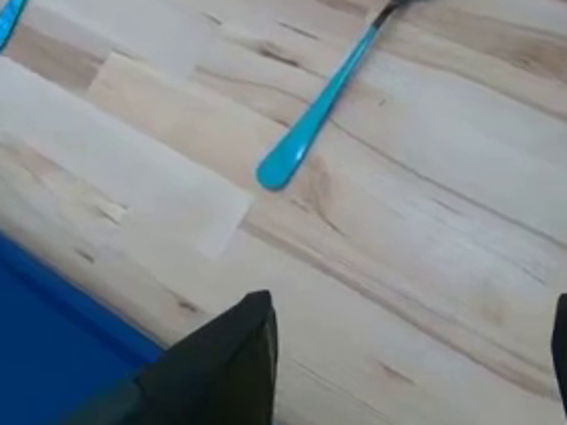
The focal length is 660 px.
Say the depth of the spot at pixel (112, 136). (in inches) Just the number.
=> 17.1
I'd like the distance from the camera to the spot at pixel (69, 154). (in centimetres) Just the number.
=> 44.3
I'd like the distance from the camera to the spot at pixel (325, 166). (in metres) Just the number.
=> 0.376
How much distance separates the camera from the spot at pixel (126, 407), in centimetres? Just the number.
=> 7.1
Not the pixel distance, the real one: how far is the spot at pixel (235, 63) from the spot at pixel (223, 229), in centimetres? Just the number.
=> 10.8
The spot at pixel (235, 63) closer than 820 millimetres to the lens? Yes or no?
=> yes
